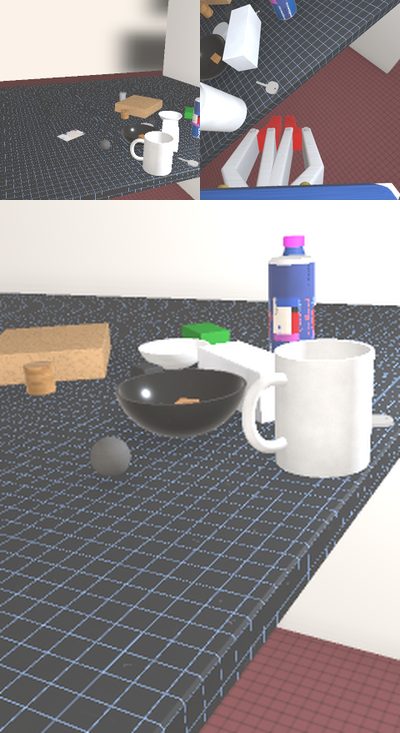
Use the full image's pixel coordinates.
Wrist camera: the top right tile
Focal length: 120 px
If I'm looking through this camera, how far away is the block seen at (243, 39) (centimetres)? 25.4 cm.
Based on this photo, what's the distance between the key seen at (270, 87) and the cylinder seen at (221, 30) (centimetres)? 22.4 cm.
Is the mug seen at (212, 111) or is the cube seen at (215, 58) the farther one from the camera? The cube.
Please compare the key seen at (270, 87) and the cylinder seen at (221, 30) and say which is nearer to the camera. The key.
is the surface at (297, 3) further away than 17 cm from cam Yes.
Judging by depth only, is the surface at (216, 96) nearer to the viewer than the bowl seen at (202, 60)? Yes.
